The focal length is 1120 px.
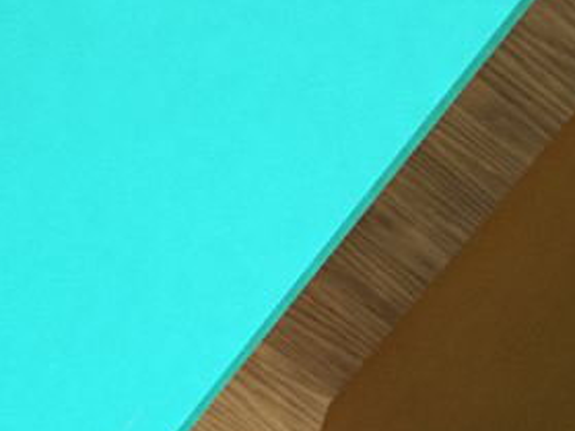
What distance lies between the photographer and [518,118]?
42.04 inches

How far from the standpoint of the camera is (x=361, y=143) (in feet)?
0.638

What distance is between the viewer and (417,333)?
1.019 metres

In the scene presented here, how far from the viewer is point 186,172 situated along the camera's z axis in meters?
0.202

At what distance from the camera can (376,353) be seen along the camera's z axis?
1136 millimetres
